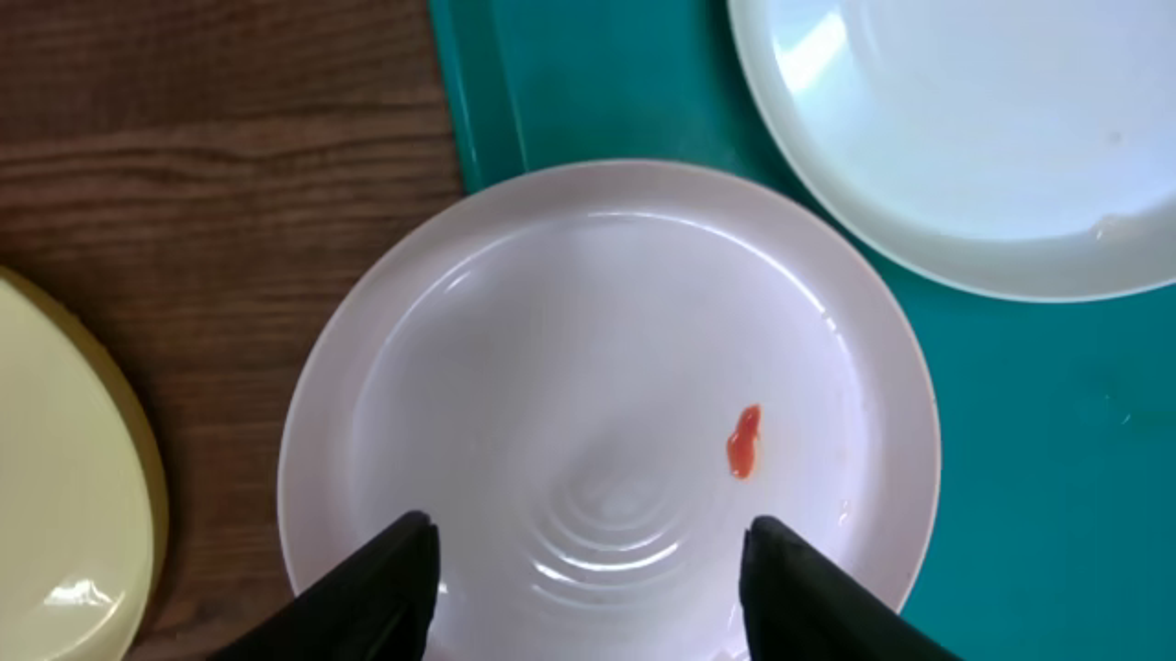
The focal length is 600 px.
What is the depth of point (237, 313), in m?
0.194
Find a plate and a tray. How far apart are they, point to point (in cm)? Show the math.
Plate: pixel (627, 300), depth ≈ 17.8 cm
Tray: pixel (601, 79), depth ≈ 17.6 cm
Gap across the image ≈ 6.6 cm
Depth gap = 17.8 - 17.6 = 0.2 cm
Total distance = √(gap across the image² + depth gap²) = √(6.6² + 0.2²) = 6.6 cm
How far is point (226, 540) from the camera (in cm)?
21.0
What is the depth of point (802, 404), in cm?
18.5
